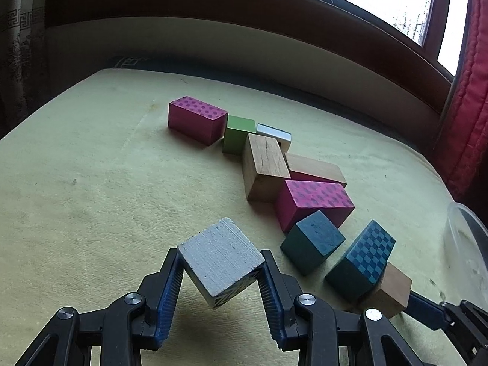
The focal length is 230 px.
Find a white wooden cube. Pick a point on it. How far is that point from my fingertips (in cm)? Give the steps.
Where the fingertips would meet: at (217, 254), depth ≈ 13.1 cm
White wooden cube: at (283, 137), depth ≈ 22.1 cm
Ahead = object depth - fingertip depth = 22.1 - 13.1 = 9.0 cm
Right of the fingertips ≈ 6.7 cm
Down from the fingertips ≈ -9.2 cm
Distance = sqrt(ahead^2 + right^2 + down^2) = sqrt(9.0^2 + 6.7^2 + (-9.2)^2) = 14.5 cm
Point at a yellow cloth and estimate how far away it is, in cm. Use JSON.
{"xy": [79, 203], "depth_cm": 15.5}
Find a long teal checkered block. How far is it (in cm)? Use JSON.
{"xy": [360, 268], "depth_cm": 12.2}
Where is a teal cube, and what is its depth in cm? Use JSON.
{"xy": [312, 239], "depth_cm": 13.5}
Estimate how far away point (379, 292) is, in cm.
11.4
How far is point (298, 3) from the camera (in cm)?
33.1
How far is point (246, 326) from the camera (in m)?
0.116
